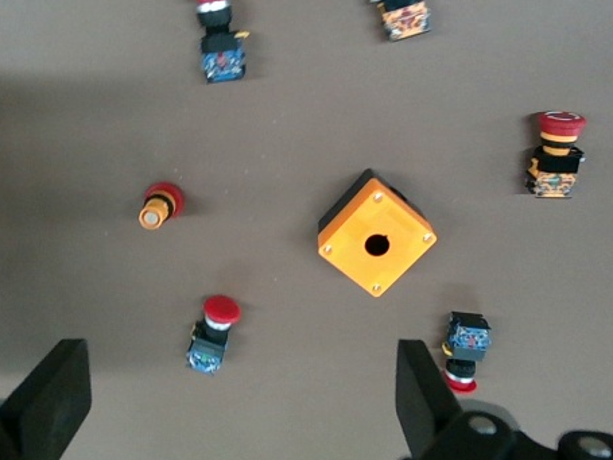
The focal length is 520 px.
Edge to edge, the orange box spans 3.4 inches.
